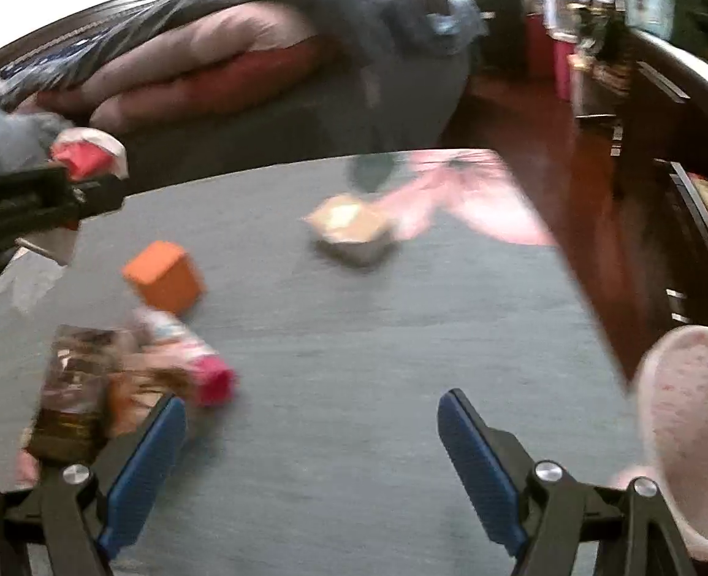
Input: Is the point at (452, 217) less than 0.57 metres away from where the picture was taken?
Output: yes
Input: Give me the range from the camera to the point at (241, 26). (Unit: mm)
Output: 399
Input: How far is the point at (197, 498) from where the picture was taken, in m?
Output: 0.141
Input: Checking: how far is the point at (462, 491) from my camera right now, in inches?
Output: 5.3
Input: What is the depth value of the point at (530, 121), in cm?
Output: 162.7
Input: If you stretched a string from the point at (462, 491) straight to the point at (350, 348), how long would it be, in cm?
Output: 9.2
